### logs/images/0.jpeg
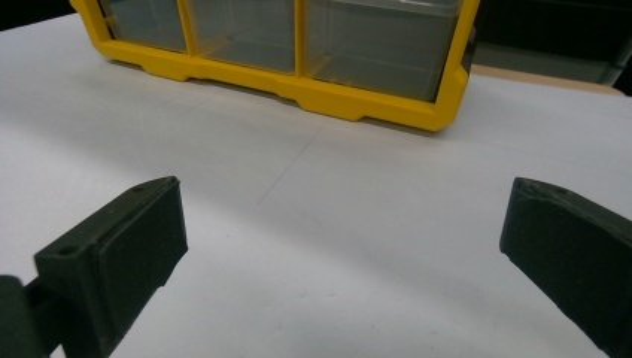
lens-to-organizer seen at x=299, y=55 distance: 273 mm
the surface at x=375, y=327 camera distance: 144 mm
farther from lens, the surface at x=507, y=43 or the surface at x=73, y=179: The surface at x=507, y=43
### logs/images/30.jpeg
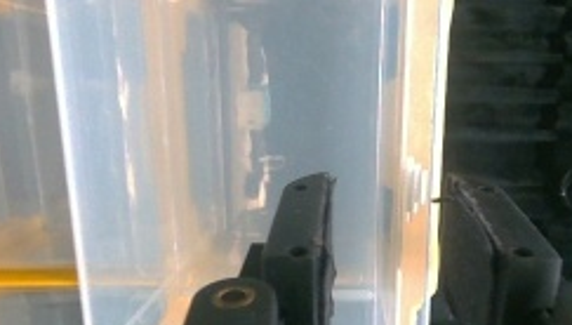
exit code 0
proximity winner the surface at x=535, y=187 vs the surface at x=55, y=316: The surface at x=55, y=316
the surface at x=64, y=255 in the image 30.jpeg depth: 222 mm
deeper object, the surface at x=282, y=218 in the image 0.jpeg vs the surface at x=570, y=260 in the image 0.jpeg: The surface at x=282, y=218 in the image 0.jpeg
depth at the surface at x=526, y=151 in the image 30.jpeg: 2046 mm
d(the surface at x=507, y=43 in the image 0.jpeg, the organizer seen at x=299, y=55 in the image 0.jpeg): 1408 mm
